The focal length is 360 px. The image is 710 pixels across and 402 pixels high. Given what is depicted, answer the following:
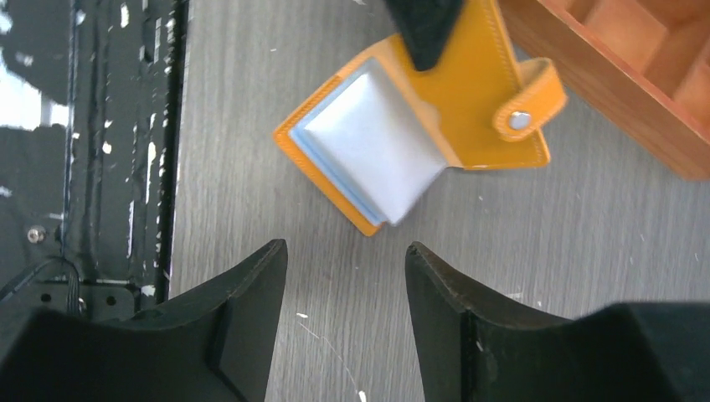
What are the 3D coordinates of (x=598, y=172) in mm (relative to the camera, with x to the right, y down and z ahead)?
(204, -27, 296)

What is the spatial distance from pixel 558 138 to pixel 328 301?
223 millimetres

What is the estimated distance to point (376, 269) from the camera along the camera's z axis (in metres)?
0.276

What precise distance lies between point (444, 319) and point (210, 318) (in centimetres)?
5.4

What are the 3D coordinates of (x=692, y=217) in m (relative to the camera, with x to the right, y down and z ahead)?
(0.297, 0.010, 0.311)

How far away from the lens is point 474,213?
0.932 ft

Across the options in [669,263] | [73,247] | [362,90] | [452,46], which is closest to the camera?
[452,46]

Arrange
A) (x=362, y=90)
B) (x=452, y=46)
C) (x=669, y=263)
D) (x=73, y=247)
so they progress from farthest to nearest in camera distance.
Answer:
(x=669, y=263), (x=73, y=247), (x=362, y=90), (x=452, y=46)

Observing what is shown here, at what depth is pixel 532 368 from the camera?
0.170 feet

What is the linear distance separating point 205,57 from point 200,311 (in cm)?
22.3

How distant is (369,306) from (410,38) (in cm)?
18.7

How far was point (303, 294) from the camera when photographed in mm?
270

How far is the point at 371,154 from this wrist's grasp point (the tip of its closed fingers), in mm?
91

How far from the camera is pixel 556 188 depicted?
292 millimetres

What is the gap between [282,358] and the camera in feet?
0.889

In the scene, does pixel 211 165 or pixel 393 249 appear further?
pixel 393 249

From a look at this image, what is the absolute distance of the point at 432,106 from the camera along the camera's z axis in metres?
0.215

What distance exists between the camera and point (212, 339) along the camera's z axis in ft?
0.234

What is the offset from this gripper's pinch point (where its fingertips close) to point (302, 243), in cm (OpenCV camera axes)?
(-3.2, 1.0, 11.8)

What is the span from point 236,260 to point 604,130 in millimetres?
310

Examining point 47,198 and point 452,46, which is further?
point 47,198

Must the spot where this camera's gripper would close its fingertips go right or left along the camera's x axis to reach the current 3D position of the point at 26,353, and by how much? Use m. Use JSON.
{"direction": "left", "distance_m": 0.028}

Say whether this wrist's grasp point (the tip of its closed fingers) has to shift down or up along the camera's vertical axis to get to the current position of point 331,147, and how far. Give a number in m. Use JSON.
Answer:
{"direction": "up", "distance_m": 0.053}

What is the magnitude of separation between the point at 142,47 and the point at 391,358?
0.287 metres

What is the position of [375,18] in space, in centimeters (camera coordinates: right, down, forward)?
(1.8, -13.6, 26.3)

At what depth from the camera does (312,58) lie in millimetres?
259
